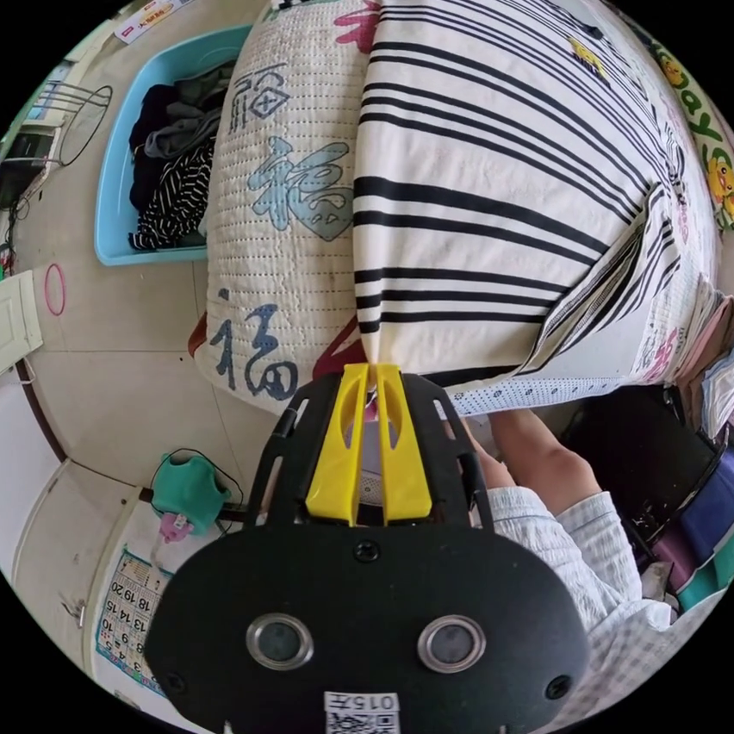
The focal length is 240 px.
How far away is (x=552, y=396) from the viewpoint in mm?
291

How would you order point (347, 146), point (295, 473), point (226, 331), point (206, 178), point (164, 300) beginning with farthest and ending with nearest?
point (164, 300) > point (206, 178) > point (226, 331) > point (347, 146) > point (295, 473)

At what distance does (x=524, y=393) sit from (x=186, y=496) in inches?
56.89

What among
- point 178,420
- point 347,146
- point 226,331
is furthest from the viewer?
point 178,420

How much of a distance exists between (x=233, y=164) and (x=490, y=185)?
23.3cm

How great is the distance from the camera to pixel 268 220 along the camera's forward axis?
16.9 cm

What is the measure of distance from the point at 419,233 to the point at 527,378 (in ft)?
0.70

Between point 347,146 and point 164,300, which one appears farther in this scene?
point 164,300

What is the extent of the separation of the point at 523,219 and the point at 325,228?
18.3 centimetres

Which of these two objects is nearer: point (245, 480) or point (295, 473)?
point (295, 473)

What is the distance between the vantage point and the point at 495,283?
196mm

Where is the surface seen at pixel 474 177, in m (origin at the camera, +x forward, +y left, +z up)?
(0.156, -0.091, 0.162)

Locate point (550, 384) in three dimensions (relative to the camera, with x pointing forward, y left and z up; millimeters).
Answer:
(271, -249, -25)

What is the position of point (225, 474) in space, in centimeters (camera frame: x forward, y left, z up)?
(112.8, 78.5, -59.3)

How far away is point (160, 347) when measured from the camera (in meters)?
0.77

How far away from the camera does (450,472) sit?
0.229ft

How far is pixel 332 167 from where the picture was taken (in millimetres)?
155

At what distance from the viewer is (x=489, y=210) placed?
168 mm

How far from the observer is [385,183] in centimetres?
15.4

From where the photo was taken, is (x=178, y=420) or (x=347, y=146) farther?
(x=178, y=420)

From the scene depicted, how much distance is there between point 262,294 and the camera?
192mm

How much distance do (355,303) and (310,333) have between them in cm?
4.7

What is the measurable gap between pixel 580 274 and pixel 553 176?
0.380ft
